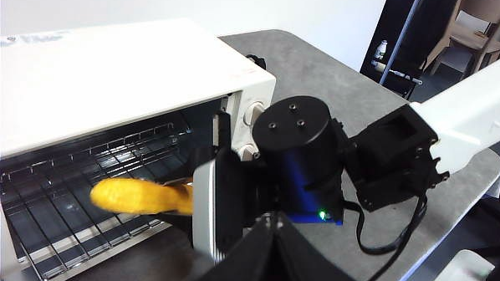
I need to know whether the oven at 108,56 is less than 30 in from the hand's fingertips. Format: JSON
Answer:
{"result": true}
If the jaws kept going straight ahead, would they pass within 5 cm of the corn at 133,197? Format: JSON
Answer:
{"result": false}
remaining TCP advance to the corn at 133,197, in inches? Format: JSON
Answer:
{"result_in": 6.1}
